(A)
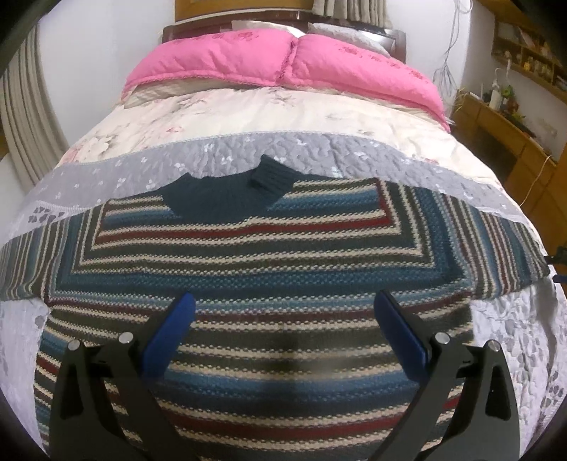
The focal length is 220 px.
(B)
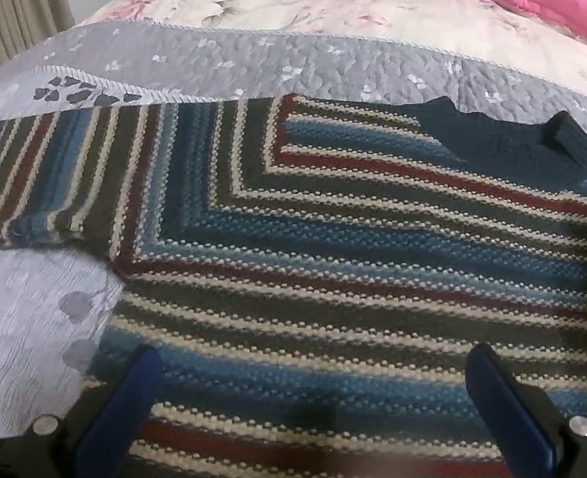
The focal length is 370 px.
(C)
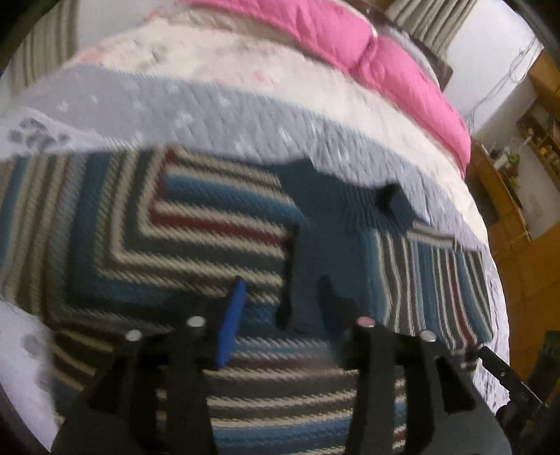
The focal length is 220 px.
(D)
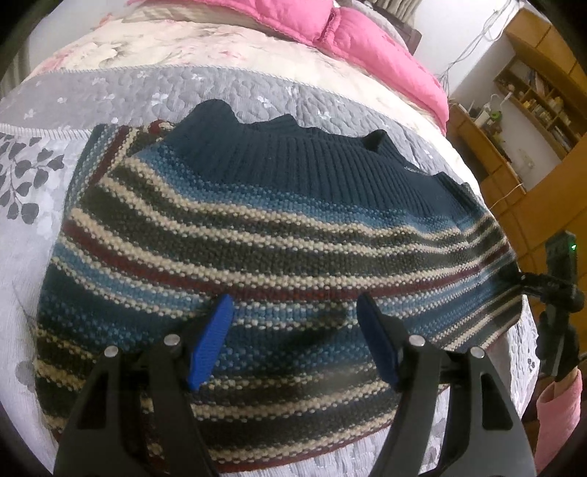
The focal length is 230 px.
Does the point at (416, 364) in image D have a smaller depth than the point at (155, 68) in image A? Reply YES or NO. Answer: YES
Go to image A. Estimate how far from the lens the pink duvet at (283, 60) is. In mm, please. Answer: 599
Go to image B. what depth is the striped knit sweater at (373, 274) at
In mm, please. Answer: 207
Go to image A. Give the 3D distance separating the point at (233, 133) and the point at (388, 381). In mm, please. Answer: 437
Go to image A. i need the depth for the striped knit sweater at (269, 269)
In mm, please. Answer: 206
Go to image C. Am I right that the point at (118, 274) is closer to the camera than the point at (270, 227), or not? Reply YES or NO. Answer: YES
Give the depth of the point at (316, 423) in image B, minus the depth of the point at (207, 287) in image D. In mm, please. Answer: 41
